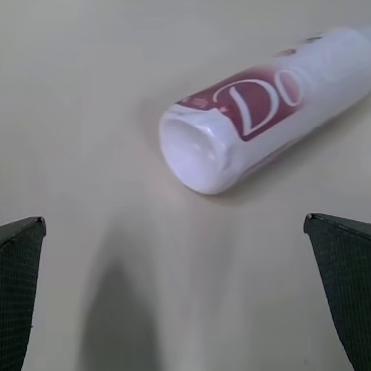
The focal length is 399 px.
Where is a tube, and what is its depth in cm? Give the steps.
Position in the image: (283, 102)
Edge pixels: (263, 65), (305, 134)
Size in the image = √((305 - 263)² + (134 - 65)²) = 81 px
True size ≈ 3.1 cm
Depth = focal length · true size / size in the image = 399 · 3.1 / 81 = 15.3 cm
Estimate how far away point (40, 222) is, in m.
0.097
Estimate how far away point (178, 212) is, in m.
0.144
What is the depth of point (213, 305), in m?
0.121
